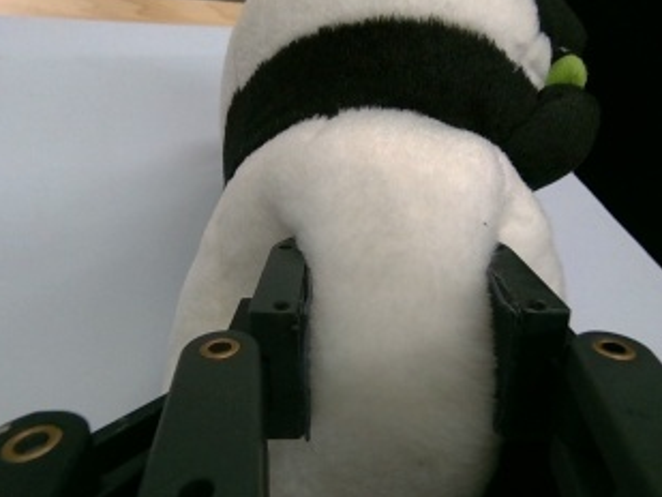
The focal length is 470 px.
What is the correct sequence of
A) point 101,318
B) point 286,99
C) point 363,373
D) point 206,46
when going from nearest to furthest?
1. point 363,373
2. point 286,99
3. point 101,318
4. point 206,46

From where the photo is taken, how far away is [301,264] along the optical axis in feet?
0.30

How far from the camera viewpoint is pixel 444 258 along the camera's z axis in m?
0.09

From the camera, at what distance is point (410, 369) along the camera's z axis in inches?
3.43

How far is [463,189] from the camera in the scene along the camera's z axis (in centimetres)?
9.1

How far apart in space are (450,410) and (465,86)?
0.09 meters

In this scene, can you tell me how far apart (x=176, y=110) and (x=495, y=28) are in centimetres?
21.0

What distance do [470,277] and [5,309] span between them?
0.589 ft

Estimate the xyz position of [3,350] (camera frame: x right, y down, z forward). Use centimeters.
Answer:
(-12.1, 3.8, 17.4)

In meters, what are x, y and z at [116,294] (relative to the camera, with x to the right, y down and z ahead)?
(-0.093, 0.020, 0.204)

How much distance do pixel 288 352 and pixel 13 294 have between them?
161mm

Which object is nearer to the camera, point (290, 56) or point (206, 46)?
point (290, 56)

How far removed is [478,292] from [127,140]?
0.742 ft

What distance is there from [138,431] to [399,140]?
0.228 ft

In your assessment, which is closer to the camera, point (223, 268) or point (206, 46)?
point (223, 268)

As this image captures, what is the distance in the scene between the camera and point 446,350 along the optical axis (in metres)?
0.09

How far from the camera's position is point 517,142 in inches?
5.44

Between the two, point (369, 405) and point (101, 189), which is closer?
point (369, 405)

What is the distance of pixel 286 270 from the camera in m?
0.09

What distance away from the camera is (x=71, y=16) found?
319 millimetres

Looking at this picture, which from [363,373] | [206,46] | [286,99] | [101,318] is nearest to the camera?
[363,373]

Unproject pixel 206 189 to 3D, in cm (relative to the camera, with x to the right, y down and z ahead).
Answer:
(-6.8, -3.3, 25.9)

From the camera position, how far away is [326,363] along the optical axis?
8.9cm
